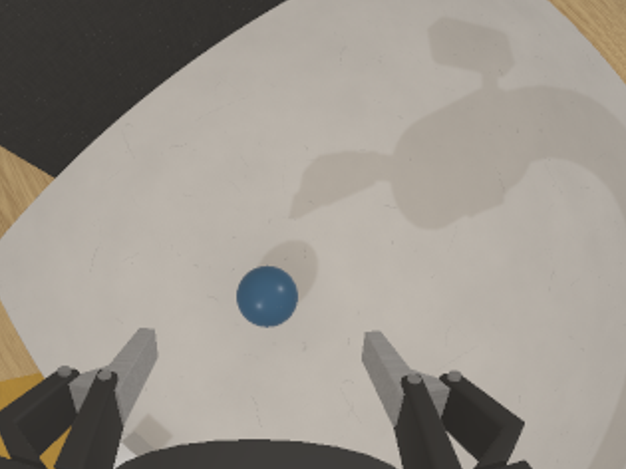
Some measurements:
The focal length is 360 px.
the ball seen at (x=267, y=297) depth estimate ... 20.7 centimeters
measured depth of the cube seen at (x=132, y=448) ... 19.7 centimeters
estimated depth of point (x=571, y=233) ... 27.5 centimeters
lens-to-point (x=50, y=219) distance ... 24.4 centimeters
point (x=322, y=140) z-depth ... 27.2 centimeters
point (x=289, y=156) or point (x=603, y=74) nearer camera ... point (x=289, y=156)
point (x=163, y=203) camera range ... 25.3 centimeters
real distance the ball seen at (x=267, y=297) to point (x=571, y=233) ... 27.9 centimeters
